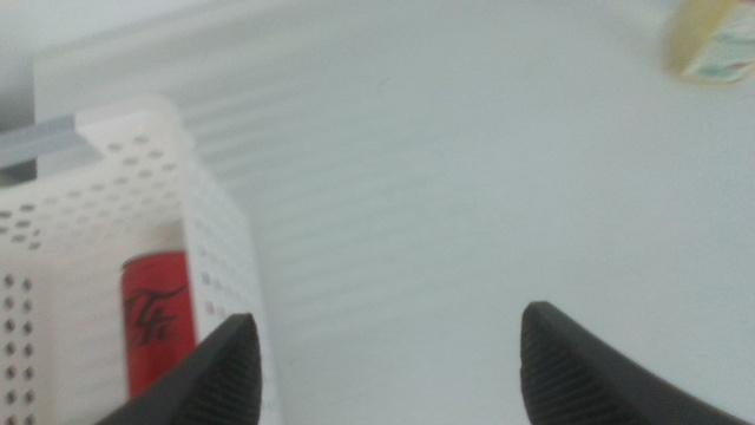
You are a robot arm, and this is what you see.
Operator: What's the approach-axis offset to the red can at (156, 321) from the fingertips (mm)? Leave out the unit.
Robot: 176
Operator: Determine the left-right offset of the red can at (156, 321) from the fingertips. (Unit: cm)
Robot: 13.5 to the left
